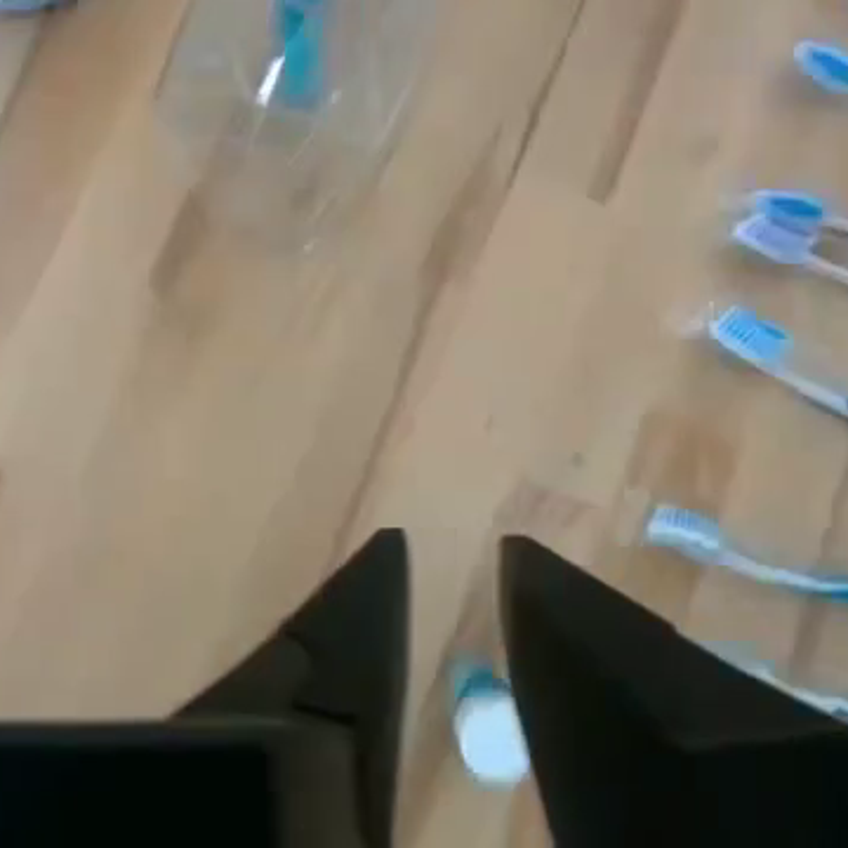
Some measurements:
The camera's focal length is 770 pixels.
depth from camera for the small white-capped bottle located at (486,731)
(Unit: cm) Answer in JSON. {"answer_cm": 21.8}
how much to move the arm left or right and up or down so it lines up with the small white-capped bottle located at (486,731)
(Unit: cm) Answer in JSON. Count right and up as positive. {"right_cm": 1.8, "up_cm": -10.0}
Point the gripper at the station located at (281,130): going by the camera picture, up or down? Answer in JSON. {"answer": "up"}
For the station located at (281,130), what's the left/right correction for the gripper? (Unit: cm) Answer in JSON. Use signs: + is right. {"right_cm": -5.8}
